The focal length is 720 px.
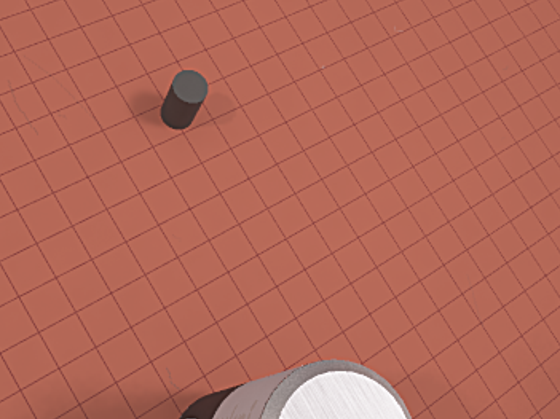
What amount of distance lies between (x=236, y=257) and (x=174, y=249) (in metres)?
0.032

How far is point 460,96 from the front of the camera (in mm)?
448

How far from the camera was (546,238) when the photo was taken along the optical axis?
0.436 metres

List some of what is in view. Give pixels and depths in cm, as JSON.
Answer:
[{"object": "cap", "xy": [184, 99], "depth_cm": 34.6}]

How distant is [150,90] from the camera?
14.82 inches

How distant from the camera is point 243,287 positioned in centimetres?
36.0

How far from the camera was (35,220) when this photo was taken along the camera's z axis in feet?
1.095

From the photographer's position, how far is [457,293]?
402mm

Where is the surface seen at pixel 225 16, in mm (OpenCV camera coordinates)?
(-31, -109, 407)

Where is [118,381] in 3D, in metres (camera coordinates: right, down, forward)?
(-0.074, 0.080, 0.324)

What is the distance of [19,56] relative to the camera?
14.06 inches

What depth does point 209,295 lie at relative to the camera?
35.2cm
